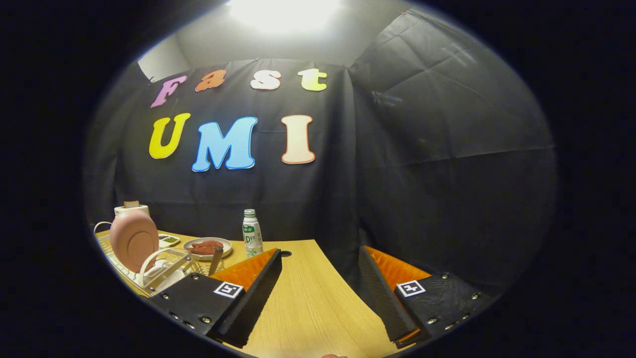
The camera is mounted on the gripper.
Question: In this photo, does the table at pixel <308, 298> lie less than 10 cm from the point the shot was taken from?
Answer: no

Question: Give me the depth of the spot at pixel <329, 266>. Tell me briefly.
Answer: About 40.0 cm from the camera.

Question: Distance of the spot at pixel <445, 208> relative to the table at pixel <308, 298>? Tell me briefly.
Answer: It comes to 45.9 cm.

